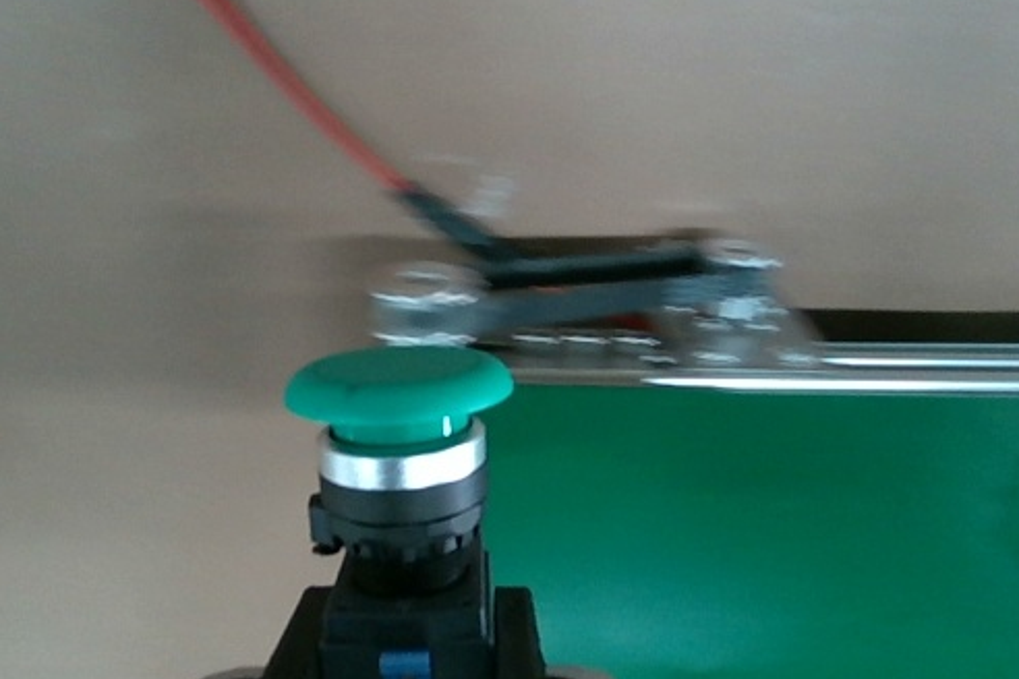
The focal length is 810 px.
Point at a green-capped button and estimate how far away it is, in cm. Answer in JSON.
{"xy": [386, 398], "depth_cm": 13.0}
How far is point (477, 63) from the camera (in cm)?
26.0
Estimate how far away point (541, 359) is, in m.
0.238
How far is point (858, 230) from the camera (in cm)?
28.5
